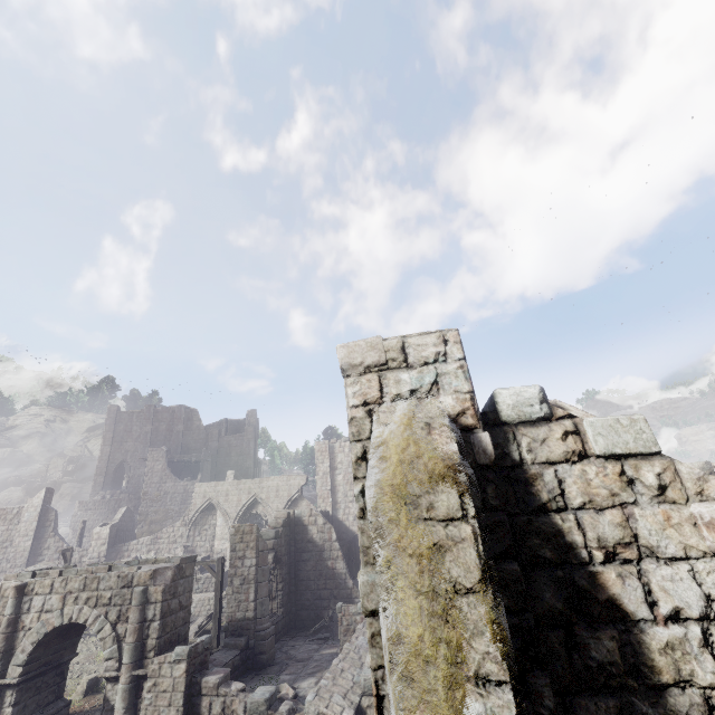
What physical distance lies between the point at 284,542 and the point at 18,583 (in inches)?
441

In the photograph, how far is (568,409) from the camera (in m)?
3.67

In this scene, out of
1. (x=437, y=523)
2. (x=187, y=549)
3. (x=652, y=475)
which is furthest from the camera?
(x=187, y=549)

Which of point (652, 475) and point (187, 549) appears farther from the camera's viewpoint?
point (187, 549)

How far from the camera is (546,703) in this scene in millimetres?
2512

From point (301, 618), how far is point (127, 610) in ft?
35.4

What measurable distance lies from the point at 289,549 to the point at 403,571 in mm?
21599

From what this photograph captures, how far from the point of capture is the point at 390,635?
83.9 inches

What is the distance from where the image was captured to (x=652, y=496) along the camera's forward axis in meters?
3.13

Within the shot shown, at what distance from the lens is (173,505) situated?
40500 mm

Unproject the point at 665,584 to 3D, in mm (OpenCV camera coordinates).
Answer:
(2479, 1831, 2879)

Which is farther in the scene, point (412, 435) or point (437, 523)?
point (412, 435)

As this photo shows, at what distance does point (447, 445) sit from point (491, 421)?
1023 mm

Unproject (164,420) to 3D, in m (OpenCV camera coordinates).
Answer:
(-28.62, 9.37, 53.09)

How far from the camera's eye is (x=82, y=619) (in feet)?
39.2

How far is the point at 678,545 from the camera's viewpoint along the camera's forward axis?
2967mm

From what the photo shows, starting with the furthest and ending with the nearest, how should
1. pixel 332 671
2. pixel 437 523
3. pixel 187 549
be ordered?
pixel 187 549
pixel 332 671
pixel 437 523

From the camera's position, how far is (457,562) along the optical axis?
7.56 feet

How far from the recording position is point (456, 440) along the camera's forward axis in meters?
2.79

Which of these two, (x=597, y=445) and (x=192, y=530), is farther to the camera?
(x=192, y=530)

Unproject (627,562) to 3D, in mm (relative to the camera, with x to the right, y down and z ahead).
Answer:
(2245, 1706, 2975)

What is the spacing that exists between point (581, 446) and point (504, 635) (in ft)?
6.54
